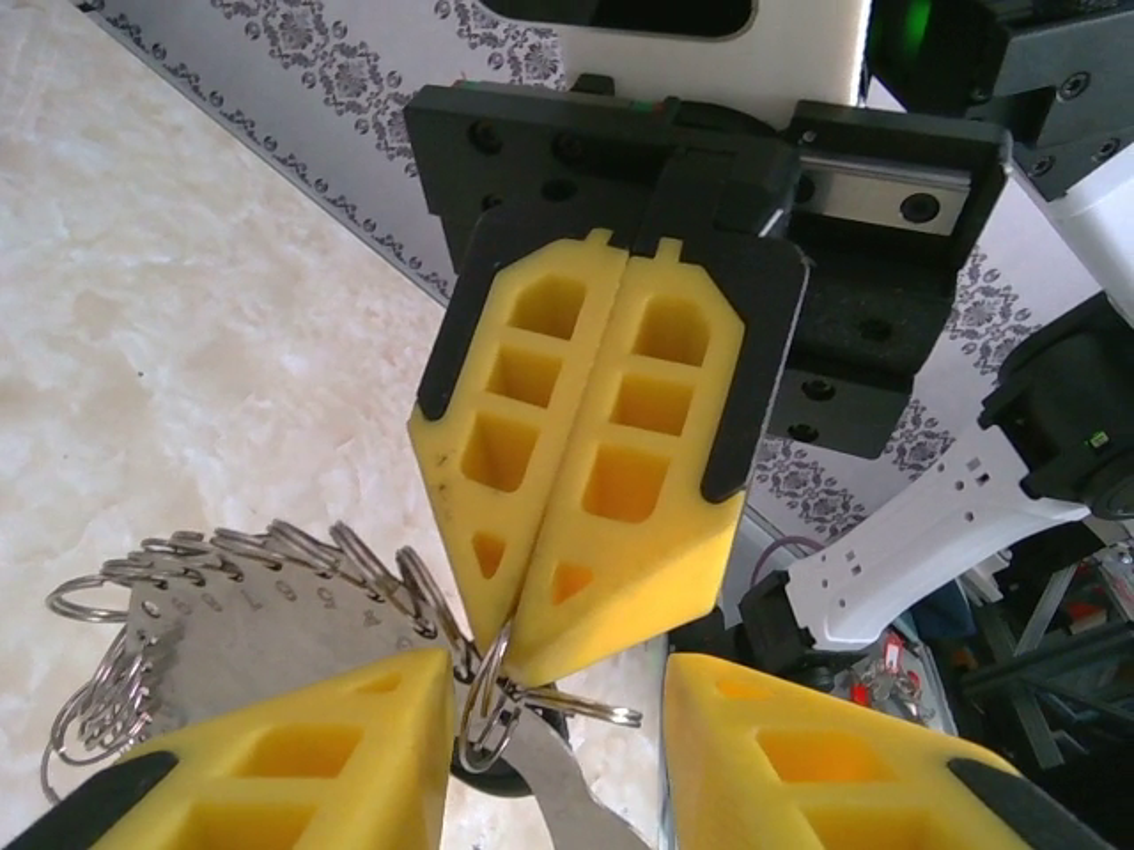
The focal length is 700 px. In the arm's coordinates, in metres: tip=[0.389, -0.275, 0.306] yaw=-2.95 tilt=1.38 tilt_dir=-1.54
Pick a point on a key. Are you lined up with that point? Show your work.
Key: pixel (564, 806)
Spot straight below the gripper: (538, 698)
Offset right in the image ≈ 0.021 m
Offset up in the image ≈ -0.003 m
Image right, in the arm's axes = (cos(yaw), sin(yaw)) = (cos(-2.95), sin(-2.95)) = (-0.982, -0.190)
Image up, in the arm's axes = (-sin(yaw), cos(yaw)) = (0.190, -0.982)
Move = offset right × image right + offset up × image up = 0.021 × (-0.982, -0.190) + (-0.003) × (0.190, -0.982) = (-0.021, -0.001) m
New position = tip + move = (0.389, -0.275) + (-0.021, -0.001) = (0.368, -0.276) m
Distance to move = √((-0.021)² + (-0.001)²) = 0.021 m
Lined up (within 0.02 m)? 0.021 ≥ 0.02, so no
